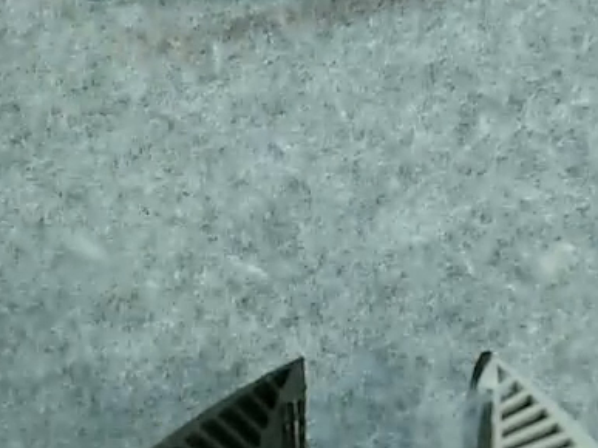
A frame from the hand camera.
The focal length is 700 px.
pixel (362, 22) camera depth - 17.6 centimetres
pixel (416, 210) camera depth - 15.7 centimetres
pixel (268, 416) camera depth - 11.4 centimetres
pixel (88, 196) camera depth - 18.2 centimetres
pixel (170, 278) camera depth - 16.8 centimetres
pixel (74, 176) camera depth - 18.5 centimetres
